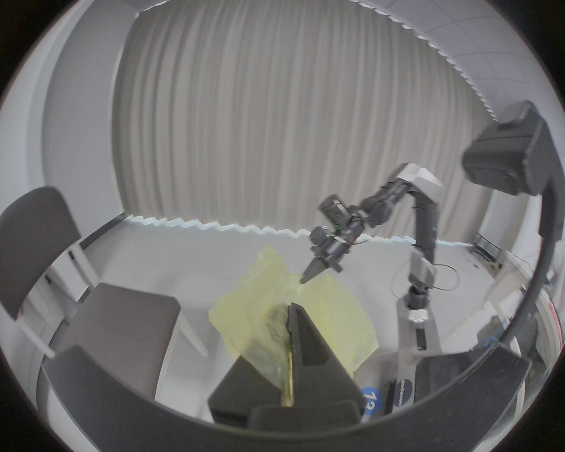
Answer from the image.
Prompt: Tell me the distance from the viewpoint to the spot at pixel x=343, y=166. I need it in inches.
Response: I'd estimate 51.7 inches.

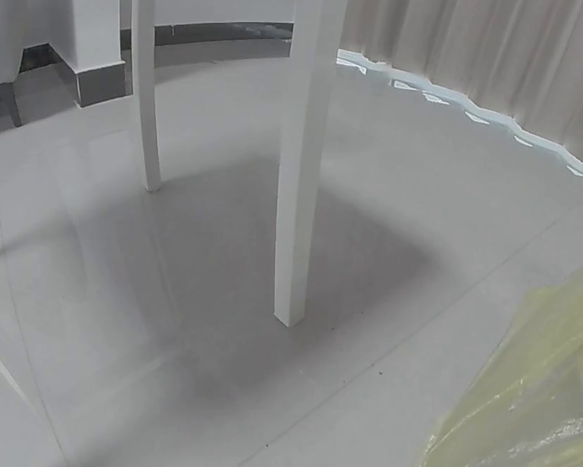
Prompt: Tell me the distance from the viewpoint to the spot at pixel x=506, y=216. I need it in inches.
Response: I'd estimate 26.8 inches.

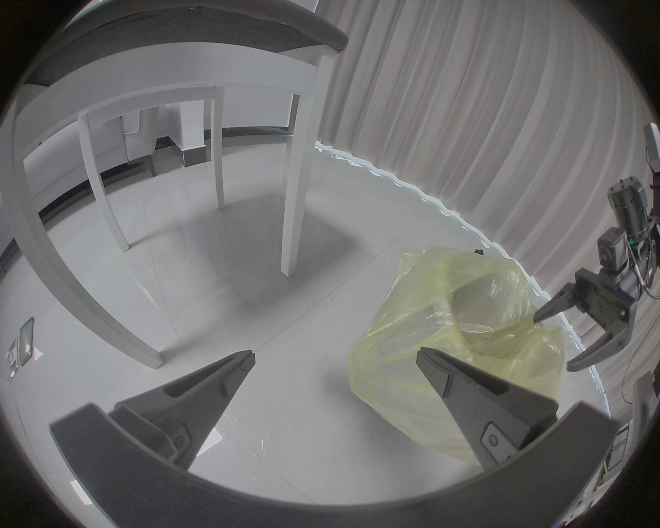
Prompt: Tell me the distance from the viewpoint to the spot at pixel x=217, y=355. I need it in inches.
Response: I'd estimate 10.2 inches.

